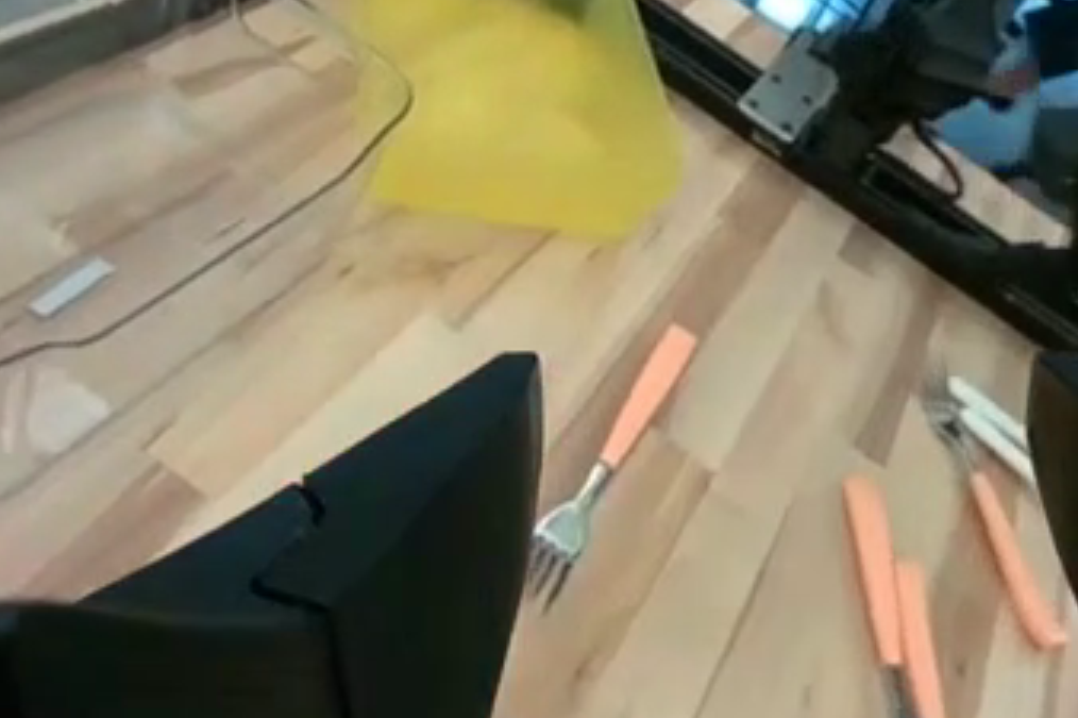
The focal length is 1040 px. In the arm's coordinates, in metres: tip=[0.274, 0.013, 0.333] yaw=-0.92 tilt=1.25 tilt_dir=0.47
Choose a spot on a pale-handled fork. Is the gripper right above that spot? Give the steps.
Pale-handled fork: at (566, 528)
Going straight down, the gripper lands: below the picture
Gap right in the picture ≈ 0.095 m
Gap up in the picture ≈ 0.202 m
Picture right, in the arm's axes = (cos(yaw), sin(yaw)) = (cos(-0.92), sin(-0.92)) = (0.606, -0.796)
Picture up, in the arm's axes = (-sin(yaw), cos(yaw)) = (0.796, 0.606)
Move = gap right * picture right + gap up * picture up = 0.095 * (0.606, -0.796) + 0.202 * (0.796, 0.606) = (0.218, 0.047) m
New position = tip + move = (0.274, 0.013) + (0.218, 0.047) = (0.492, 0.060) m
Distance to move = sqrt(0.218^2 + 0.047^2) = 0.223 m
Lined up (within 0.02 m)? 0.223 >= 0.02, so no
